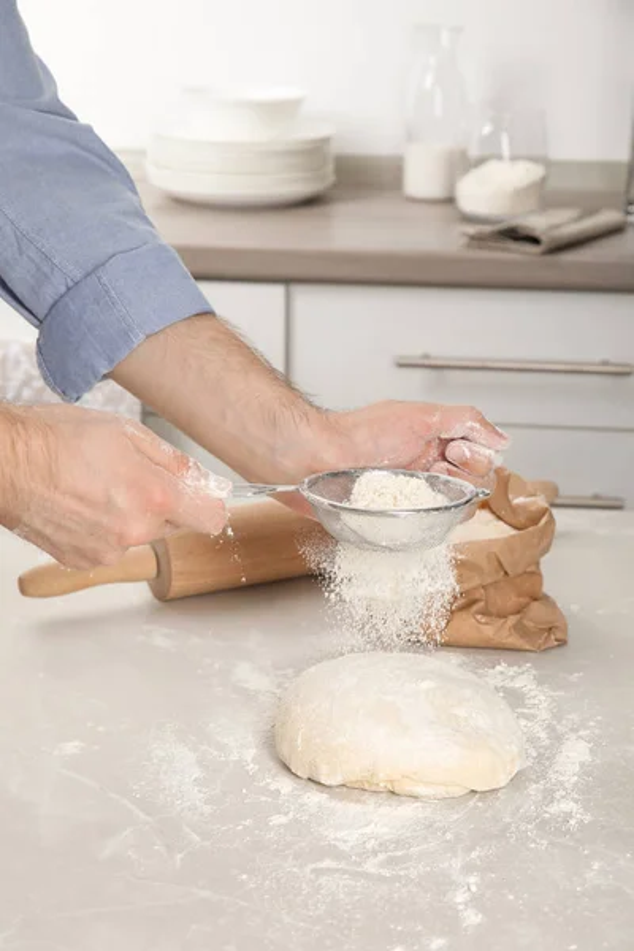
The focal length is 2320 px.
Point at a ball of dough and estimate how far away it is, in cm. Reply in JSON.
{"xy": [397, 728], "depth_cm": 162.4}
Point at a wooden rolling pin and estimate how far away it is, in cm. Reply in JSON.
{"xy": [195, 558], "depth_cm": 185.1}
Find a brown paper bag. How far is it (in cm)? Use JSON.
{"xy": [507, 577], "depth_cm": 180.5}
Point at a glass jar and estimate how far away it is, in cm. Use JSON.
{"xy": [435, 116], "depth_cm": 300.5}
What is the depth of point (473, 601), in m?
1.797
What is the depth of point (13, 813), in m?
1.569
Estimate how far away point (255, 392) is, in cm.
190.2
